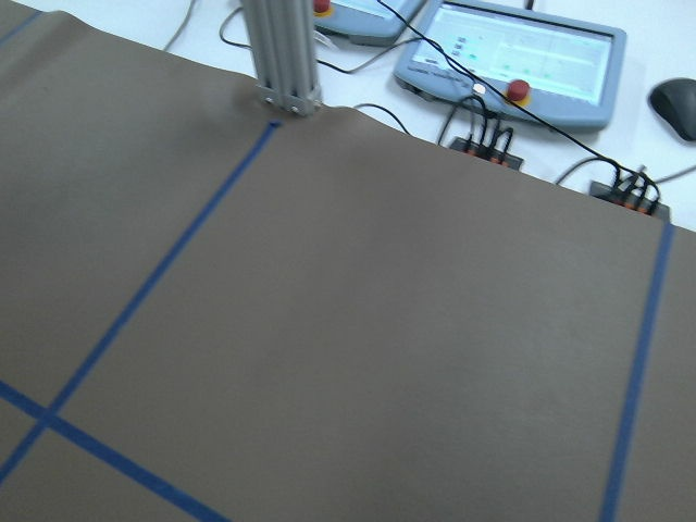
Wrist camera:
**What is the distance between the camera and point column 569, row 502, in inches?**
about 13.7 in

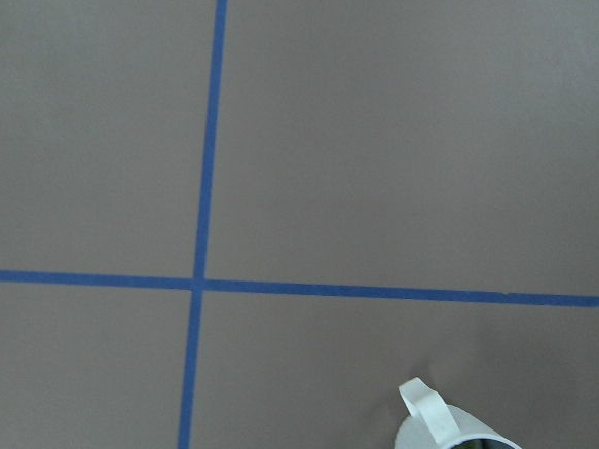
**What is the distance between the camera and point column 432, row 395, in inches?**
about 13.1 in

